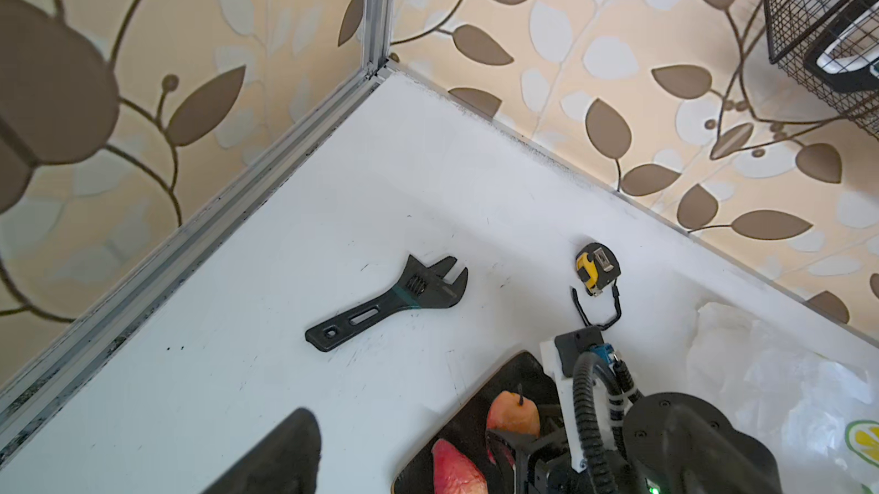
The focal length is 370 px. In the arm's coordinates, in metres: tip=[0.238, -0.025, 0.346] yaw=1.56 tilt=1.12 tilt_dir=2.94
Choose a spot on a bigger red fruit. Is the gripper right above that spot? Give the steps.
Bigger red fruit: pixel (460, 488)
Where the gripper would land: (364, 484)
Gap right in the picture: about 0.076 m
Gap up in the picture: about -0.004 m
Picture right, in the arm's axes = (cos(yaw), sin(yaw)) = (cos(1.56), sin(1.56)) = (0.011, 1.000)
Picture up, in the arm's axes = (-sin(yaw), cos(yaw)) = (-1.000, 0.011)
Move = gap right * picture right + gap up * picture up = 0.076 * (0.011, 1.000) + (-0.004) * (-1.000, 0.011) = (0.005, 0.076) m
Target = tip + move = (0.238, -0.025) + (0.005, 0.076) = (0.243, 0.051) m
Distance to move = sqrt(0.005^2 + 0.076^2) = 0.076 m
Lined up (within 0.02 m)? 0.076 >= 0.02, so no
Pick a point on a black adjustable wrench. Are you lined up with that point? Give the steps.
Black adjustable wrench: pixel (420, 292)
Where the gripper would land: (364, 484)
Gap right in the picture: about 0.030 m
Gap up in the picture: about 0.184 m
Picture right, in the arm's axes = (cos(yaw), sin(yaw)) = (cos(1.56), sin(1.56)) = (0.011, 1.000)
Picture up, in the arm's axes = (-sin(yaw), cos(yaw)) = (-1.000, 0.011)
Move = gap right * picture right + gap up * picture up = 0.030 * (0.011, 1.000) + 0.184 * (-1.000, 0.011) = (-0.184, 0.032) m
Target = tip + move = (0.238, -0.025) + (-0.184, 0.032) = (0.054, 0.007) m
Distance to move = sqrt((-0.184)^2 + 0.032^2) = 0.187 m
Lined up (within 0.02 m)? 0.187 >= 0.02, so no
